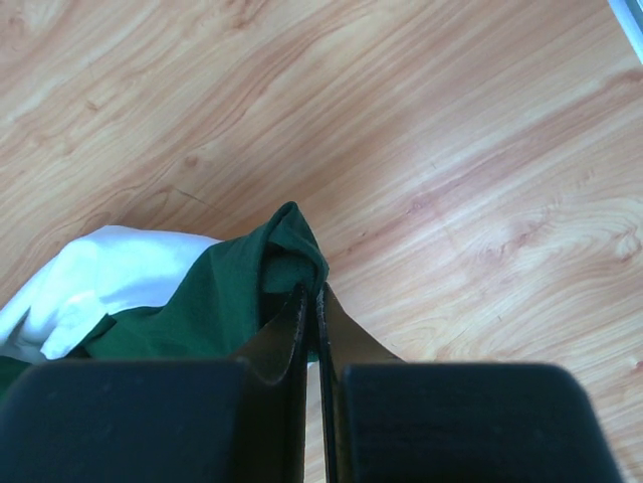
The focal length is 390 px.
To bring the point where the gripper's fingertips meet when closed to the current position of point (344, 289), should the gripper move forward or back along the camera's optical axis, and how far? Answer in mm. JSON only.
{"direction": "forward", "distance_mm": 129}

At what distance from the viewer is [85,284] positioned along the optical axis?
27.7 centimetres

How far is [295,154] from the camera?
262 millimetres

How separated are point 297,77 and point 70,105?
0.555 feet

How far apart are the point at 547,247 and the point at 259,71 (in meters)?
0.218

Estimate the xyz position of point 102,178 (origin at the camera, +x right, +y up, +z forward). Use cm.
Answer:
(-16.0, 4.6, 28.8)

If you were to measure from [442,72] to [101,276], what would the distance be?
264mm

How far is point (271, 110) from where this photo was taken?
258mm

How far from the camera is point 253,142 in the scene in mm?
264

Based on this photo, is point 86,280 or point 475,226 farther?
point 86,280

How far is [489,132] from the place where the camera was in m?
0.240

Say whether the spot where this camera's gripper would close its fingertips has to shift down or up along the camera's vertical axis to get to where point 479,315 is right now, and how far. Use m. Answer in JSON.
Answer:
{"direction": "down", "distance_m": 0.032}

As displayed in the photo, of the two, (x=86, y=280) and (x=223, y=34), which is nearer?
(x=223, y=34)

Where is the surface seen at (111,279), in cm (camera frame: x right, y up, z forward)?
(-14.5, -2.8, 27.2)

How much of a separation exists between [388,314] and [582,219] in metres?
0.138

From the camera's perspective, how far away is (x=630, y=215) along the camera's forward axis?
237 mm

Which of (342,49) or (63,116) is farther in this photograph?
(63,116)

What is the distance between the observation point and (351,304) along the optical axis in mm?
280

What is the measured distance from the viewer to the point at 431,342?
27.7cm

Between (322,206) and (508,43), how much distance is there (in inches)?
5.88

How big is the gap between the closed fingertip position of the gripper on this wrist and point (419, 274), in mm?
138

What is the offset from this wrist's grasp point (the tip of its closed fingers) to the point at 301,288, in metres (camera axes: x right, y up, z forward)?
(-0.004, 0.003, -0.012)

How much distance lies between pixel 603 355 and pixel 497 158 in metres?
0.153

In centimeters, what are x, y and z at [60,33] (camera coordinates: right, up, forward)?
(-17.9, 14.4, 26.9)

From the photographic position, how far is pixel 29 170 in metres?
0.297
